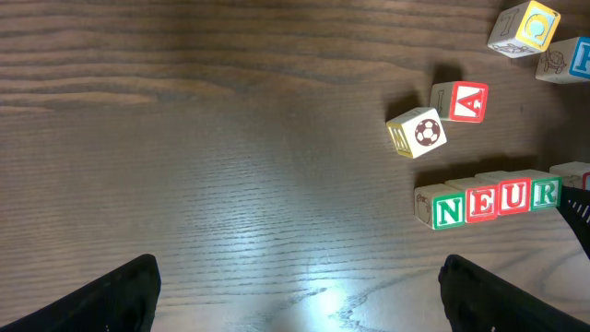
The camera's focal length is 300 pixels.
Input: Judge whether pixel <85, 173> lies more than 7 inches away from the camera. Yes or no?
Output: yes
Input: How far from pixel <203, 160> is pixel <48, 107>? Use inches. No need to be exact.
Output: 5
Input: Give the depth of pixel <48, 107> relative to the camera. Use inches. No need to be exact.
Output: 9
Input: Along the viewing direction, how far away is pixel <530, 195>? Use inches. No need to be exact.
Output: 10
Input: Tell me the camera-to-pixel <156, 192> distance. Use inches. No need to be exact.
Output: 10
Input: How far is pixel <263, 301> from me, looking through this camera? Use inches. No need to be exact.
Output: 11
